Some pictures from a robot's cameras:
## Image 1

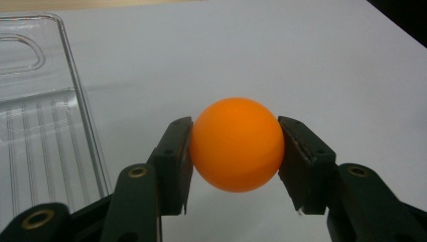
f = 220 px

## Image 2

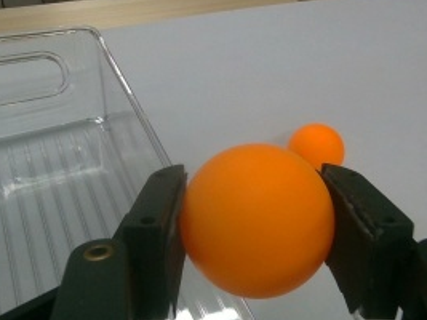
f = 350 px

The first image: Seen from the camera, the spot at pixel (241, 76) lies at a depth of 10 inches.
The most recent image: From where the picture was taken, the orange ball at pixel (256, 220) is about 3 inches away.
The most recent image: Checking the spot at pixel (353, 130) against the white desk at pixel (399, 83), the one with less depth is the spot at pixel (353, 130).
